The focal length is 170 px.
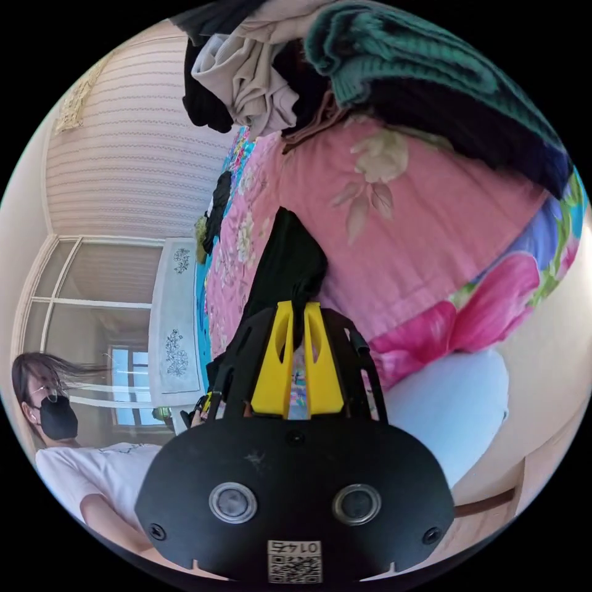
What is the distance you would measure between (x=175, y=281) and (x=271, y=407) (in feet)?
7.193

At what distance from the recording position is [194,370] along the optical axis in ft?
4.738

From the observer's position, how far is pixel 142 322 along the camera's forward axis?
1466mm

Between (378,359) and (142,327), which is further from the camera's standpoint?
(142,327)

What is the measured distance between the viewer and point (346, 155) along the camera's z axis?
20.0 centimetres

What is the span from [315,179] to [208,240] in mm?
1180

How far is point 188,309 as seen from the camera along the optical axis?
167.6 cm

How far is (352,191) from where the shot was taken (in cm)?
19.7

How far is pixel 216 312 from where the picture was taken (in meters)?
0.856

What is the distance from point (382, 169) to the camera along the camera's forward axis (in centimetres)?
15.8

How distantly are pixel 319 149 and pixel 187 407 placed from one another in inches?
79.75

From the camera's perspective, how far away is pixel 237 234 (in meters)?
0.637

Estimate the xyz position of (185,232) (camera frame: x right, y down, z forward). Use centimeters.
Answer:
(-155.9, -96.8, 200.3)

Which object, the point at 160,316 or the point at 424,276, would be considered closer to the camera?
the point at 424,276

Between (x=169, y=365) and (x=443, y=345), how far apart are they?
1.916 m

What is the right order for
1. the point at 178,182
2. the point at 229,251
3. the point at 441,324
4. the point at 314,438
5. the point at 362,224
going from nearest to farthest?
the point at 314,438 → the point at 441,324 → the point at 362,224 → the point at 229,251 → the point at 178,182

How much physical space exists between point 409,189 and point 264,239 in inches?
13.41

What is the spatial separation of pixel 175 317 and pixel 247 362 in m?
1.960

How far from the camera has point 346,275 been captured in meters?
0.208

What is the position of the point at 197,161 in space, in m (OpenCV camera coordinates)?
(-1.046, -1.473, 1.275)

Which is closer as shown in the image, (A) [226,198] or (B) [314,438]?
(B) [314,438]

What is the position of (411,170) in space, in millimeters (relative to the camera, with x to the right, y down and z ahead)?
(123, -142, 130)

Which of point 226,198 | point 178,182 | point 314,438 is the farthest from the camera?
point 178,182
